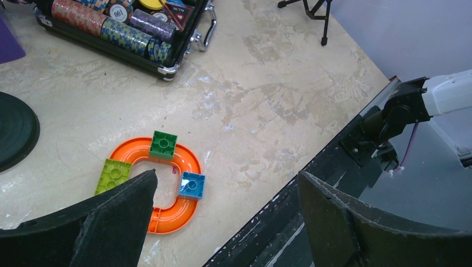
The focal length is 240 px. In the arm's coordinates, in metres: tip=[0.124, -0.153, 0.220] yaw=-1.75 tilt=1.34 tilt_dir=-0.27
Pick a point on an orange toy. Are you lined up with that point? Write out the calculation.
Orange toy: pixel (171, 218)
Going straight down, the gripper lands at: (175, 219)
Offset right in the picture ≈ -0.005 m
Offset up in the picture ≈ 0.000 m
Picture right, in the arm's axes = (cos(yaw), sin(yaw)) = (cos(-1.75), sin(-1.75)) = (-0.178, -0.984)
Picture up, in the arm's axes = (-sin(yaw), cos(yaw)) = (0.984, -0.178)
Move = offset right · picture right + offset up · picture up = -0.005 · (-0.178, -0.984) + 0.000 · (0.984, -0.178) = (0.001, 0.005) m
Target = tip + move = (0.124, -0.153) + (0.001, 0.005) = (0.125, -0.148) m
Length of the move = √(0.001² + 0.005²) = 0.005 m
Lined up (within 0.02 m)? 0.005 < 0.02, so yes
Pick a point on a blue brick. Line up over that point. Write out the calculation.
Blue brick: pixel (192, 180)
Going straight down, the gripper lands at: (175, 219)
Offset right in the picture ≈ 0.014 m
Offset up in the picture ≈ 0.047 m
Picture right, in the arm's axes = (cos(yaw), sin(yaw)) = (cos(-1.75), sin(-1.75)) = (-0.178, -0.984)
Picture up, in the arm's axes = (-sin(yaw), cos(yaw)) = (0.984, -0.178)
Move = offset right · picture right + offset up · picture up = 0.014 · (-0.178, -0.984) + 0.047 · (0.984, -0.178) = (0.044, -0.022) m
Target = tip + move = (0.124, -0.153) + (0.044, -0.022) = (0.168, -0.175) m
Length of the move = √(0.044² + (-0.022)²) = 0.049 m
Lined up already (within 0.02 m)? 0.049 ≥ 0.02, so no
